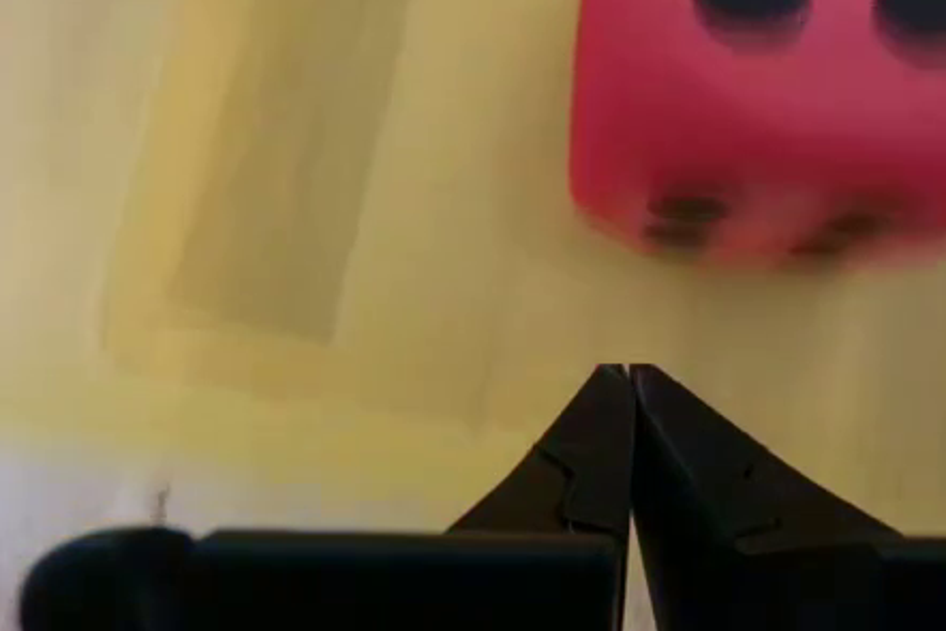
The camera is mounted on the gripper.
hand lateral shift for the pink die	right: 0.028 m
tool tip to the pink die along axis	0.007 m
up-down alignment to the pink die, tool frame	up: 0.053 m
